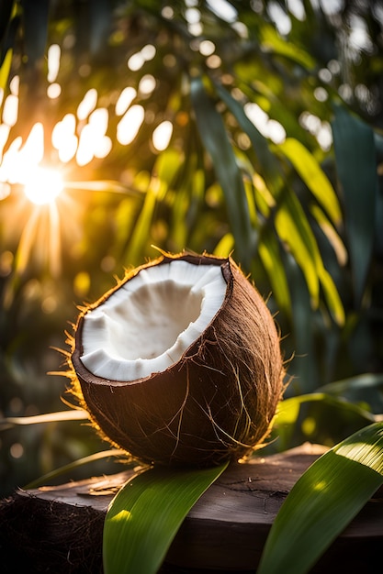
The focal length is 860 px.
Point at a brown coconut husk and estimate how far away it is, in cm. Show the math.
Pixel: (195, 384)
Endpoints: (110, 441), (275, 331)
Size in the image = √((275 - 110)² + (441 - 331)²) = 198 px
Physical size ≈ 10.5 cm
Distance from the camera = focal length × physical size / size in the image = 860 × 10.5 / 198 = 45.6 cm
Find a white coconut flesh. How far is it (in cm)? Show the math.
Pixel: (151, 319)
Endpoints: (84, 365), (220, 271)
Size in the image = √((220 - 84)² + (365 - 271)²) = 165 px
Physical size ≈ 9.4 cm
Distance from the camera = focal length × physical size / size in the image = 860 × 9.4 / 165 = 49.0 cm
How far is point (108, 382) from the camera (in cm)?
44.7
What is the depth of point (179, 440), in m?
0.460
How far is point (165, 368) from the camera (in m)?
0.445
